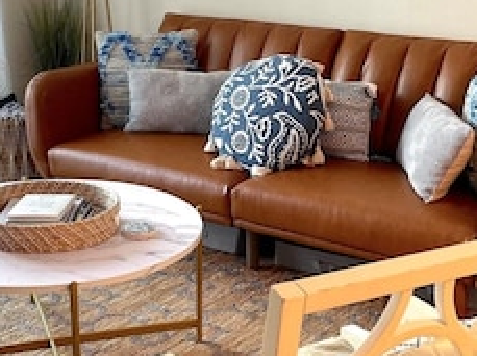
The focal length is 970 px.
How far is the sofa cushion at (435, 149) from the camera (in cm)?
292.0
